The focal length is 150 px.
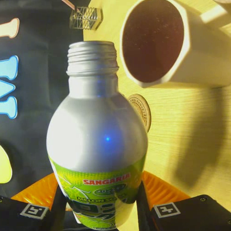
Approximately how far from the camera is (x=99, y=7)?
1.448 feet

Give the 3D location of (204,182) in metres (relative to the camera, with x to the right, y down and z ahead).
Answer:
(0.131, 0.111, 0.169)

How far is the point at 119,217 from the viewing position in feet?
0.36

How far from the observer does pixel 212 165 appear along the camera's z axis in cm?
16.1

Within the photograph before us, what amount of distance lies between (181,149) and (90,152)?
187 millimetres

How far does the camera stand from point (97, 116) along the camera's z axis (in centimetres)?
7.5

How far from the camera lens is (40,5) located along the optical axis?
604 millimetres

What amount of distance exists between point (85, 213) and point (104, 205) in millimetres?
26

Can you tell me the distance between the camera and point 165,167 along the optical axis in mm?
244

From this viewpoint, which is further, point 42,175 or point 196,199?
point 42,175

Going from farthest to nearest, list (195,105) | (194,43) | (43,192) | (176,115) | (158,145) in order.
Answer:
(158,145), (176,115), (195,105), (43,192), (194,43)

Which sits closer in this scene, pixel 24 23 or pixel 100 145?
pixel 100 145

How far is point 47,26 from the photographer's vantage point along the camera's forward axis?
2.054 ft

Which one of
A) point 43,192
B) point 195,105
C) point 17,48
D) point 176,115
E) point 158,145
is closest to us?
point 43,192

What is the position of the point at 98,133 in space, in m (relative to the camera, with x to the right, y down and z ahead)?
(-0.008, 0.010, 0.073)

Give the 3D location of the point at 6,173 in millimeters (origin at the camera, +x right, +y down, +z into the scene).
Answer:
(-499, 320, 515)

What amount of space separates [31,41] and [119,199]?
0.83 m

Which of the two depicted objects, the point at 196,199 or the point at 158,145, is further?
the point at 158,145

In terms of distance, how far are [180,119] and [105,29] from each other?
0.41 metres

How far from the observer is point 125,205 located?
4.07 inches

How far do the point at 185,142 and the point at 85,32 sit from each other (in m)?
0.69

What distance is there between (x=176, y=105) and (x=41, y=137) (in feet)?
1.90

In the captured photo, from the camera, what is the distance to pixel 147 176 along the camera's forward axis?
4.96 inches
